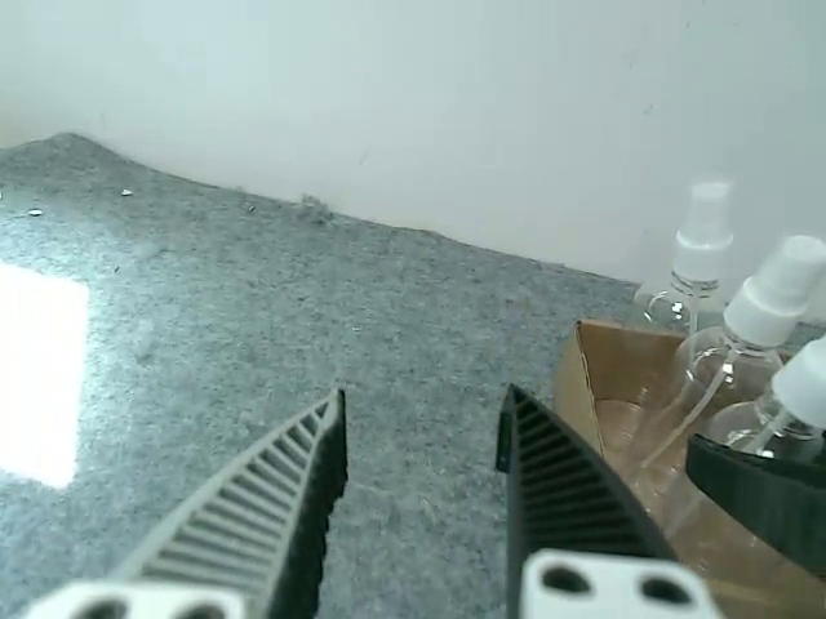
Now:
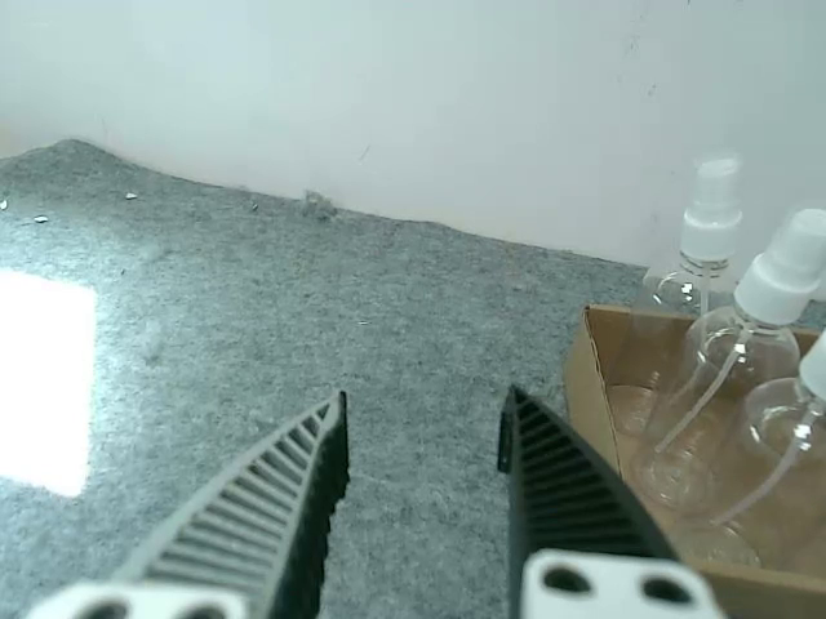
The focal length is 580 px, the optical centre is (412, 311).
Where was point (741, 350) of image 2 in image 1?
[728, 370]
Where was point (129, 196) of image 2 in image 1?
[125, 193]
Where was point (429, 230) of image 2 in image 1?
[424, 238]
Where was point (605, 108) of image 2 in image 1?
[603, 126]
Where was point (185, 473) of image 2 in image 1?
[174, 474]
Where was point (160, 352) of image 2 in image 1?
[152, 351]
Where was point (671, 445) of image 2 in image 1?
[657, 461]
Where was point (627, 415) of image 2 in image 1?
[615, 430]
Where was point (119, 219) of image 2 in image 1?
[114, 216]
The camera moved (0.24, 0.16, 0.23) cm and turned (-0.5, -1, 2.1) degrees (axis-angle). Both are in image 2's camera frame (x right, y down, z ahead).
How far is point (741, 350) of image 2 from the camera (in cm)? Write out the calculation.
Match in image 1: (728, 370)
Lens distortion: small
Without the rotation = (728, 370) rotated by (0.5, 1, -2.1) degrees = (743, 354)
Shift in y = 354 − 350 = 4 px, too small to triangulate
Estimated depth ≈ 23.1 cm
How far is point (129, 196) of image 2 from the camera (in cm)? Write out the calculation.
Match in image 1: (125, 193)
Lens distortion: small
Without the rotation = (125, 193) rotated by (0.5, 1, -2.1) degrees = (133, 199)
Shift in x = 133 − 129 = 4 px, too small to triangulate
Estimated depth ≈ 48.8 cm
